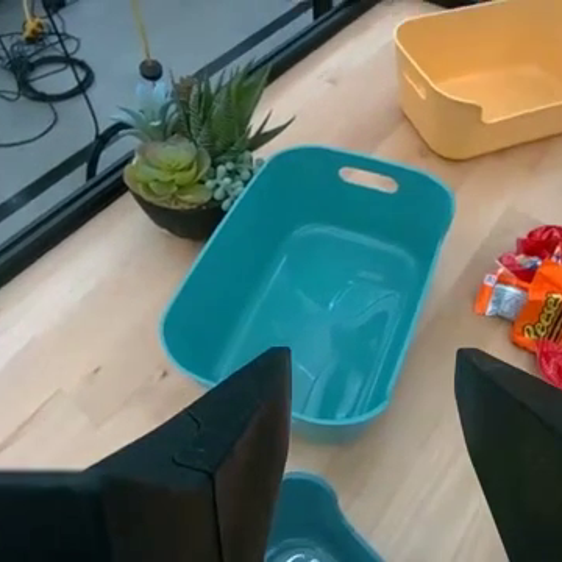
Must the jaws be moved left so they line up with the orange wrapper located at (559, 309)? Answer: no
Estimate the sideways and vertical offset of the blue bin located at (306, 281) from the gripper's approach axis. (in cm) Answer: left by 3.3 cm, down by 8.1 cm
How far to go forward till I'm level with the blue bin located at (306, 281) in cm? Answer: around 28.9 cm
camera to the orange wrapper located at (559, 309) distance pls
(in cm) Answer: around 35.6 cm
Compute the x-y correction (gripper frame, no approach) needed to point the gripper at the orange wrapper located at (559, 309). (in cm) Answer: right by 14.8 cm, down by 8.2 cm
